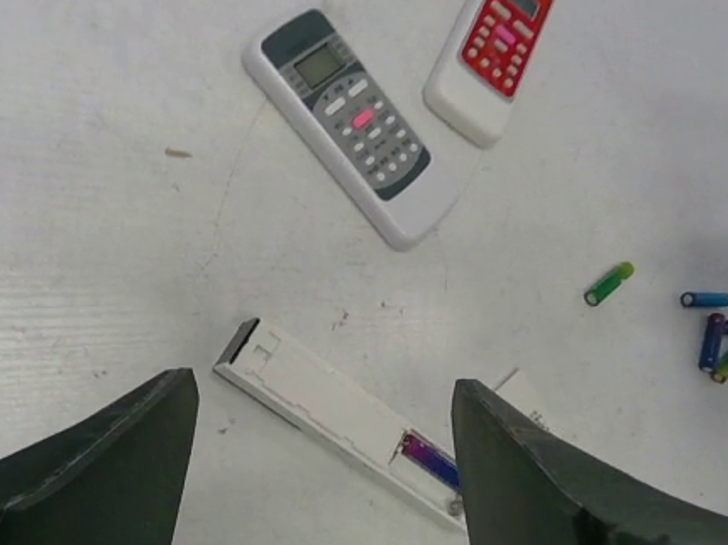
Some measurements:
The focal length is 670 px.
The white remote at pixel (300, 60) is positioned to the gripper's left.
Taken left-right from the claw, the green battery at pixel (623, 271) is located 181 mm to the right.
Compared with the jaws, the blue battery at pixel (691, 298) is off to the right.
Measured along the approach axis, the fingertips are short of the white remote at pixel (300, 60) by 228 mm.
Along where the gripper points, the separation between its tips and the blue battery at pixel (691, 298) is 220 mm.
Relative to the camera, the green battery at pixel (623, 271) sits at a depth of 424 mm.
